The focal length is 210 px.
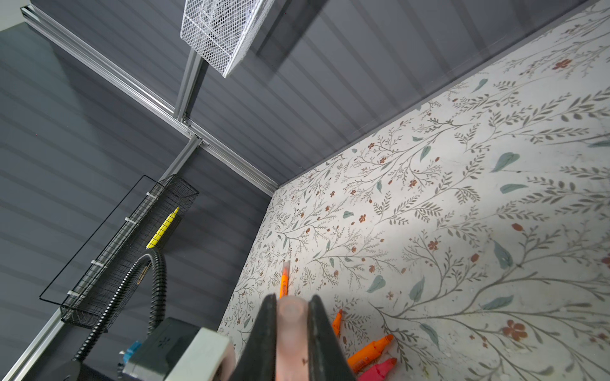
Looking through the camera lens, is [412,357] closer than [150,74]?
Yes

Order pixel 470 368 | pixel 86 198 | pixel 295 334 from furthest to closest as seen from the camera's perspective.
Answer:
pixel 86 198
pixel 470 368
pixel 295 334

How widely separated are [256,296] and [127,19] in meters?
0.791

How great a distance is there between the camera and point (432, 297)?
10.04 inches

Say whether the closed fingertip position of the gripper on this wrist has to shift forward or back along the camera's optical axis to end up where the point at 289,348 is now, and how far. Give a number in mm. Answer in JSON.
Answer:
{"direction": "back", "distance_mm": 27}

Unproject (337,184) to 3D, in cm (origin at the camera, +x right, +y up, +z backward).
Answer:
(11.4, 0.3, -55.4)

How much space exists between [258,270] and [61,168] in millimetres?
620

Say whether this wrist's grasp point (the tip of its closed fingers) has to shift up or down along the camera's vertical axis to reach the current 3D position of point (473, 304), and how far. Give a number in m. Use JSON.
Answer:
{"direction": "down", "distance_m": 0.066}

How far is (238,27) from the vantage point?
37.6 centimetres

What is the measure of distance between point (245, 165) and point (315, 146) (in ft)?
1.133

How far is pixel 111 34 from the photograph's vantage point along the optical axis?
0.637 m

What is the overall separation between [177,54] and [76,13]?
1.037ft

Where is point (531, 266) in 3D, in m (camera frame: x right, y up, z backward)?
(0.228, -0.072, -0.204)

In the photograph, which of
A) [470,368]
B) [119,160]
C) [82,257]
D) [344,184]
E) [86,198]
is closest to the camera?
[470,368]

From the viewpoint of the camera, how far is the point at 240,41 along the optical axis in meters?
0.392

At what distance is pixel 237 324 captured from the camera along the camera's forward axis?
23.05 inches

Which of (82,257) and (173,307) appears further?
(173,307)

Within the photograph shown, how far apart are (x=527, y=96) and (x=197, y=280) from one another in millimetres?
872

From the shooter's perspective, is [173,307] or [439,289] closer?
[439,289]

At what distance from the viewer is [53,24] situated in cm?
66.2

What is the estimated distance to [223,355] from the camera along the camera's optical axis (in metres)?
0.116

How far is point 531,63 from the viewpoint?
31.0cm

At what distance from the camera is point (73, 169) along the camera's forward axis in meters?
0.615

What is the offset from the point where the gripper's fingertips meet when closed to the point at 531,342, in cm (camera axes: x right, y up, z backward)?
(20.3, -7.4, -8.7)

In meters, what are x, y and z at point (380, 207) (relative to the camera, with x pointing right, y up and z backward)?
(0.160, -0.037, -0.395)

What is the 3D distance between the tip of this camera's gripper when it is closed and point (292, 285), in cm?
42.0

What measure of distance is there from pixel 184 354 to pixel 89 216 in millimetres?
720
